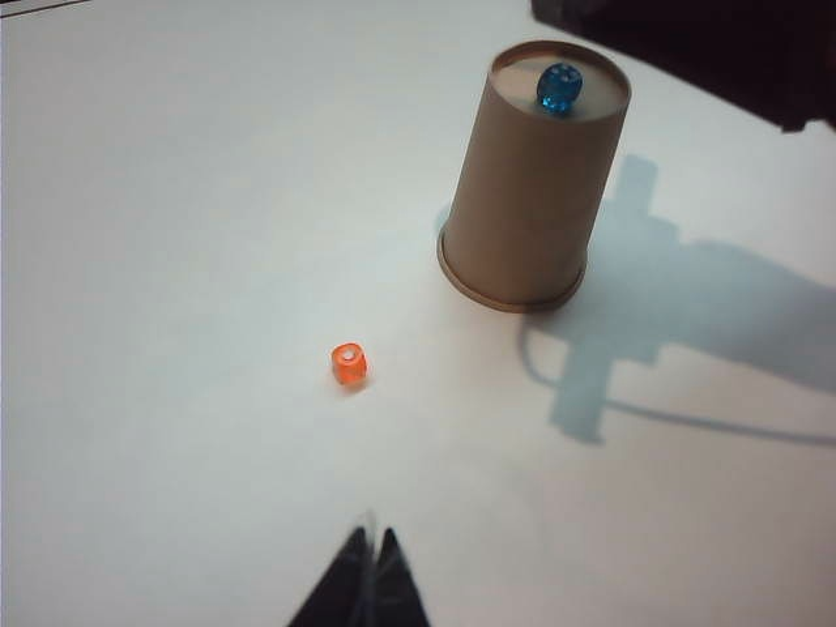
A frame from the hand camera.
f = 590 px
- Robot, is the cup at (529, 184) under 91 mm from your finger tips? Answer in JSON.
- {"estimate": false}
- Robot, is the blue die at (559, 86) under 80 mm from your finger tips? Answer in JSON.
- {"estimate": false}
